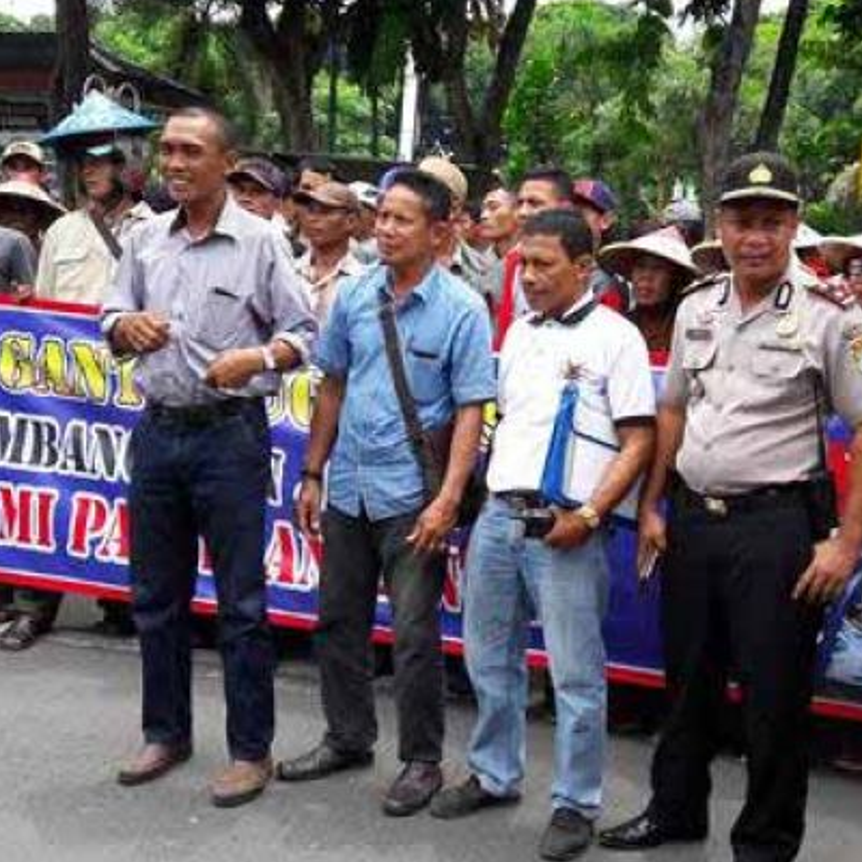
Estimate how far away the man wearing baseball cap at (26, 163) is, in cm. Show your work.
Opposite edges: (0, 163), (46, 164)
Real span ≈ 22.0 cm
Span in pixels = √((46 − 0)² + (164 − 163)²) = 46 px
Focal length ≈ 1520 px
Depth = focal length × real span ÷ span in pixels = 1520 × 22.0 ÷ 46 = 727.0 cm
